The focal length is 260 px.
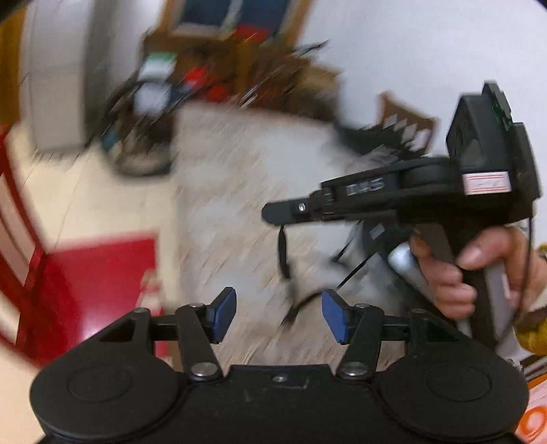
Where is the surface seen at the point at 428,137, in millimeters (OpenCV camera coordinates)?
(732, -479, 1046)

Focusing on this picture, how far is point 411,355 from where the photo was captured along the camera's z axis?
2.37 inches

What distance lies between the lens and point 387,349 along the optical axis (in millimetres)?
266

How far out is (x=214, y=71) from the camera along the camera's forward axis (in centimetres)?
178.9

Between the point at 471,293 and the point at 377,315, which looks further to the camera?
the point at 471,293

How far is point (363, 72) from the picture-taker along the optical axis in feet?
5.20

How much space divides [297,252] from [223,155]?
25.5cm

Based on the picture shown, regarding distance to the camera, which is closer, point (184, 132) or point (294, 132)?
point (184, 132)

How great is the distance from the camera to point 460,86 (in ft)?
3.15

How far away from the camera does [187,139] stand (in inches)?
18.78

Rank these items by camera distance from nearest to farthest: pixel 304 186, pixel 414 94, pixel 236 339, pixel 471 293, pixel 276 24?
1. pixel 471 293
2. pixel 236 339
3. pixel 304 186
4. pixel 414 94
5. pixel 276 24

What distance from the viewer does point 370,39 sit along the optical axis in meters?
1.43

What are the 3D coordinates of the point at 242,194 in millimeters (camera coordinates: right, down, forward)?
(-59, -63, 398)

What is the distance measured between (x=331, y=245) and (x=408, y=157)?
1.401 ft

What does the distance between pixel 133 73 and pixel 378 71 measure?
1909 millimetres

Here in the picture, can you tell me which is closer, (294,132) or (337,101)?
(294,132)

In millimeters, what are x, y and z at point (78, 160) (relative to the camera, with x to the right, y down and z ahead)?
(-1464, -540, 1368)

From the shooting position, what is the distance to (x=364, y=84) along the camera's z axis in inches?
63.41

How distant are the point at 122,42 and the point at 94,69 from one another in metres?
0.48

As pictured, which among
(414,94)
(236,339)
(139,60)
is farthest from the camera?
(139,60)

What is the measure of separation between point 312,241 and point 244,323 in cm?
16.9

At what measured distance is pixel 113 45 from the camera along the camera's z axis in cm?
130.1

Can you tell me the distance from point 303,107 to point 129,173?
50.23 inches
